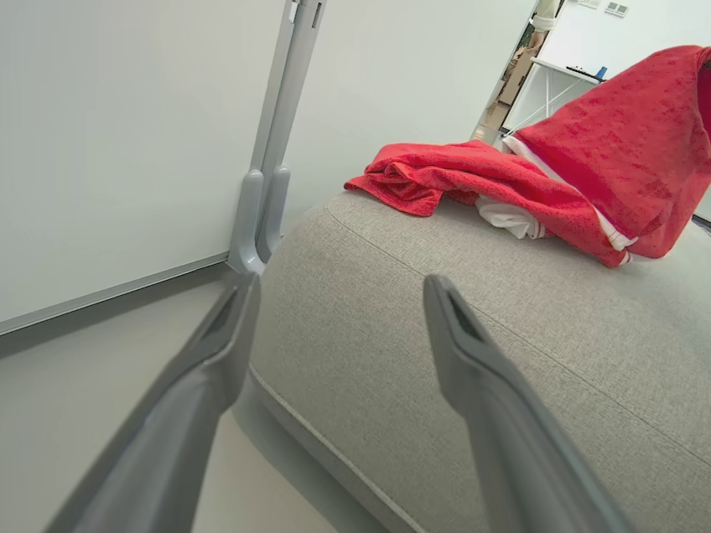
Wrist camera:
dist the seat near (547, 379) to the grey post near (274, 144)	0.537 m.
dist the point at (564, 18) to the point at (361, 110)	3.808 m.
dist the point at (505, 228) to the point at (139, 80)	0.429 m.
